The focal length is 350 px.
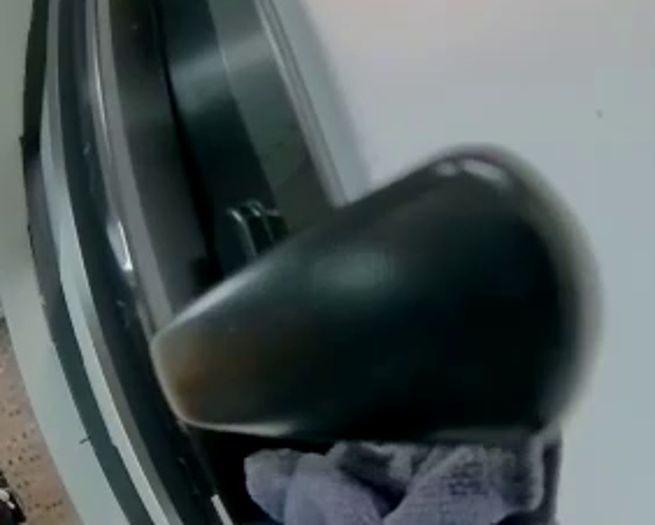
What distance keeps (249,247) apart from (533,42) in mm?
106

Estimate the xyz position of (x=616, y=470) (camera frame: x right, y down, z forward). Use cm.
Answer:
(7.5, 5.0, 6.2)

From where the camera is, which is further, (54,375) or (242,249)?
(54,375)

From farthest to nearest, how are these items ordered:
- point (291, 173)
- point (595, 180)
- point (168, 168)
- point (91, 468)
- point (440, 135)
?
point (91, 468) > point (168, 168) > point (291, 173) > point (440, 135) > point (595, 180)

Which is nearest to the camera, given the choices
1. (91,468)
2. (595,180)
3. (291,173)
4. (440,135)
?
(595,180)

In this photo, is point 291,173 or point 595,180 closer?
point 595,180

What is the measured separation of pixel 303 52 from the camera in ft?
0.405

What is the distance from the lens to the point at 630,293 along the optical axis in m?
0.063

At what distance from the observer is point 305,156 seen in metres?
0.117

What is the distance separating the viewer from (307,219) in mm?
119

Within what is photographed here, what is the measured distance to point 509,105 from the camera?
0.081 m

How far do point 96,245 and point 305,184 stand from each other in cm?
12.7

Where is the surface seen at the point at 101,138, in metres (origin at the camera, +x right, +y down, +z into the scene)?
(-0.110, -0.065, 0.163)

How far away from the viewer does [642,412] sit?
59 mm

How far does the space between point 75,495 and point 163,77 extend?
2653mm

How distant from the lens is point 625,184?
63 mm

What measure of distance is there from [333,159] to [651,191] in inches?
3.45

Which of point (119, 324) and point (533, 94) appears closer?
point (533, 94)

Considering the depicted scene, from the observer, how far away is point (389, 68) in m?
0.105

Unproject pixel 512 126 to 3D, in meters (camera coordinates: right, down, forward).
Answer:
(0.044, -0.036, 0.081)

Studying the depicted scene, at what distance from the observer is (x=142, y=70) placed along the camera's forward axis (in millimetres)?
168

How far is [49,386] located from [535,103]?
9.181 ft

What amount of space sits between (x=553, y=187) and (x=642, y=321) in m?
0.037
